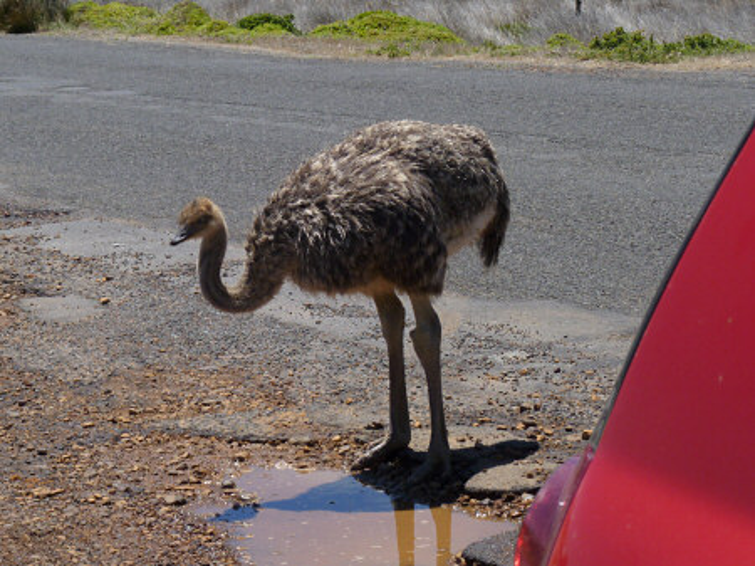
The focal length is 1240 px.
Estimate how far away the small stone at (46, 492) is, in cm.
512.5
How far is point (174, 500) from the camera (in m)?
5.070
